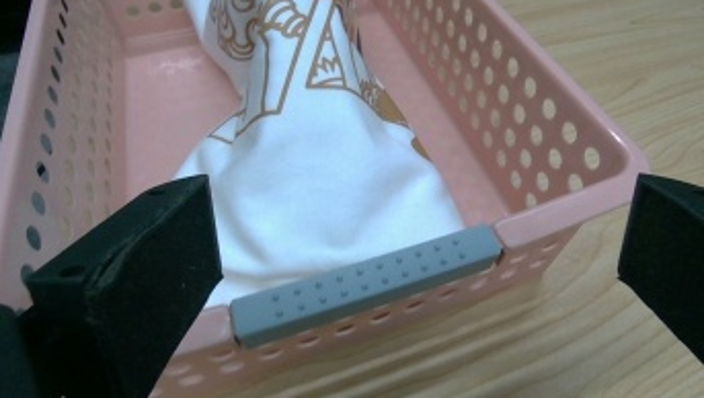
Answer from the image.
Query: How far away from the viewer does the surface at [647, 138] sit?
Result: 10.5 inches
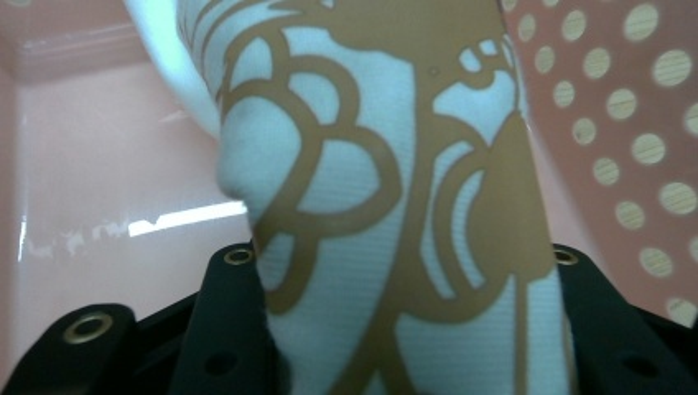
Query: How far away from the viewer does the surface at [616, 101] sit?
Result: 4.2 inches
